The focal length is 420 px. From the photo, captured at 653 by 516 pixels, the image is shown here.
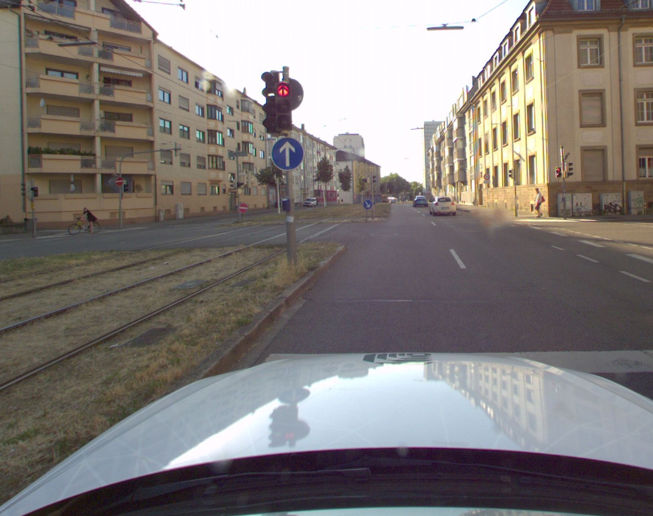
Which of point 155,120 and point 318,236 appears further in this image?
point 155,120

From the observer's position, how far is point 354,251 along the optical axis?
1142 centimetres

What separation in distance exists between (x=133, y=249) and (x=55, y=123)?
23.6 m

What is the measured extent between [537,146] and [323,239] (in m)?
17.4

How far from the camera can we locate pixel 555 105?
21994 millimetres

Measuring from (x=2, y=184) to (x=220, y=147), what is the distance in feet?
65.6

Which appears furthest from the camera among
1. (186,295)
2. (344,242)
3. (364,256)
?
(344,242)

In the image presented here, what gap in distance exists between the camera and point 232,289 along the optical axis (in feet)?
23.3

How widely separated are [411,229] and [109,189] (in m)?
22.2

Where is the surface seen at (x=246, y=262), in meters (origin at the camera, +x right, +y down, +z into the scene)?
(-1.77, 0.06, 10.26)

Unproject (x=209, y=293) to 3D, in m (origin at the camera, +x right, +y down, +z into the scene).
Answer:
(-1.74, 0.51, 7.01)

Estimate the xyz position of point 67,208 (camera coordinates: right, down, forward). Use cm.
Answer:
(-1814, -382, 3301)

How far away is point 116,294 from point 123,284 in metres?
1.10

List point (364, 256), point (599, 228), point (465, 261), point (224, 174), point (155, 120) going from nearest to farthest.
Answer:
point (465, 261)
point (364, 256)
point (599, 228)
point (155, 120)
point (224, 174)

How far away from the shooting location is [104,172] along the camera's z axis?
111 ft

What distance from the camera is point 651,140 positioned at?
2125 cm

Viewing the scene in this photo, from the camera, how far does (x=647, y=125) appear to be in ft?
69.4

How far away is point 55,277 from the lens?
31.8 feet

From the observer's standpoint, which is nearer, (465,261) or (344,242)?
(465,261)

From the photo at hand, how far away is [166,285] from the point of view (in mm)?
7630

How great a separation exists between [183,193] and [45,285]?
117 feet

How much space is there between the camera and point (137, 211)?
36.0 metres

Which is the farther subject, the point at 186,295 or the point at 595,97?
the point at 595,97
